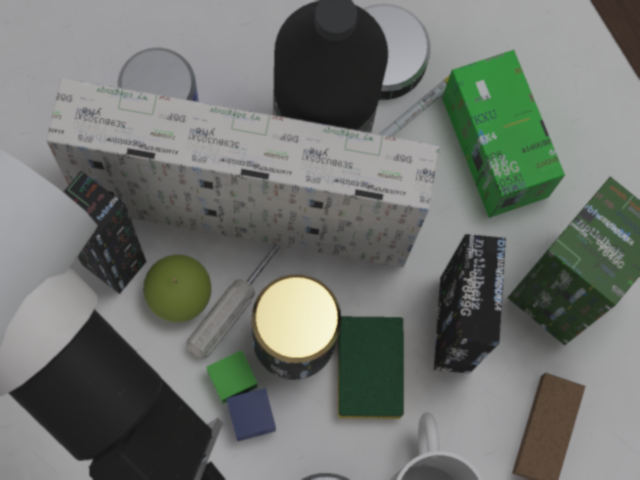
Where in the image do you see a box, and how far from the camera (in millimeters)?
(246, 171), 1097 millimeters

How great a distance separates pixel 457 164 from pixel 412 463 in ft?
1.020

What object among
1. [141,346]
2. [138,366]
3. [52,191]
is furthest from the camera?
[141,346]

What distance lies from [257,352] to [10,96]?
338 millimetres

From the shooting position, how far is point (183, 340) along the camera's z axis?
1275mm

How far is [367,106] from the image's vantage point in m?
1.120

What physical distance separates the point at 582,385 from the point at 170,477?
519 mm

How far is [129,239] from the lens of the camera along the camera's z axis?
117.8 cm

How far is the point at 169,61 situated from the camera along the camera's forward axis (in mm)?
1207

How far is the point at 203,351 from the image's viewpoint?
1253mm

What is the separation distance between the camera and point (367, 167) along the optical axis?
110.1 centimetres

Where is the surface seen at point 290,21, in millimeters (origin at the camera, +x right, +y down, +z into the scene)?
(-22, -166, 1089)

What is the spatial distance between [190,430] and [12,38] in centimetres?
58.2

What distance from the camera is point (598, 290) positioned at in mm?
1102

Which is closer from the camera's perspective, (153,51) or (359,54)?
(359,54)

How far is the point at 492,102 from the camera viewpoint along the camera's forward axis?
1257mm

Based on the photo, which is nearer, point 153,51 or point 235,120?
point 235,120

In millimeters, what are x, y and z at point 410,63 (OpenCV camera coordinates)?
(83, -161, 1307)
